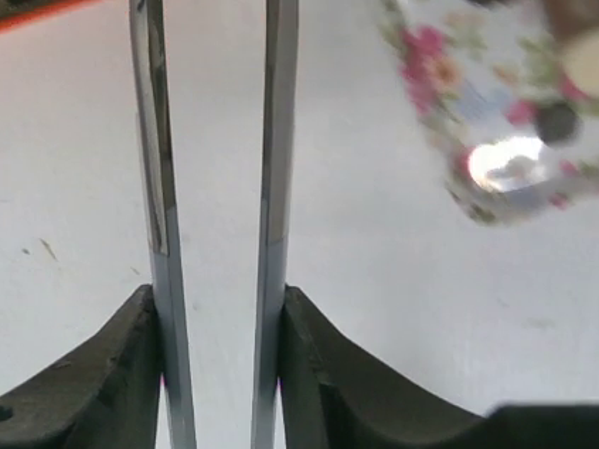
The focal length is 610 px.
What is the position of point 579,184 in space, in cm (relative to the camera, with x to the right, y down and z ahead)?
(13.3, -1.9, 30.9)

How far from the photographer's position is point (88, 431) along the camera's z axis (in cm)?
6.4

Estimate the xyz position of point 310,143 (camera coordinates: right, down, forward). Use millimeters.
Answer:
(5, -42, 320)

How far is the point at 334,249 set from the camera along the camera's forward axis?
13.79 inches

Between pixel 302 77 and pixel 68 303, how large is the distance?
8.41 inches

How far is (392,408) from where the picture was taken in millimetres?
77

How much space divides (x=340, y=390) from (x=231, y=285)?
289 millimetres

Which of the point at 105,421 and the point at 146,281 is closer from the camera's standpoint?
the point at 105,421

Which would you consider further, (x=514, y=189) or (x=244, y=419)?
(x=244, y=419)

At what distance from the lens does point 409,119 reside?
0.310 m

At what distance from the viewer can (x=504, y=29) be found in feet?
0.929

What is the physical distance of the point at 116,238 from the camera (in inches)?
14.11

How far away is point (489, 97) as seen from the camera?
11.77 inches

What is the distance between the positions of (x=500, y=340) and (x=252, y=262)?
0.152 meters

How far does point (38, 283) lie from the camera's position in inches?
14.97

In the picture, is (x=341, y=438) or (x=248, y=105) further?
(x=248, y=105)

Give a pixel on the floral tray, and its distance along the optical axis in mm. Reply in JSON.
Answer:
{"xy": [497, 165], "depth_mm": 316}

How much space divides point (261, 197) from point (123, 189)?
0.260 feet
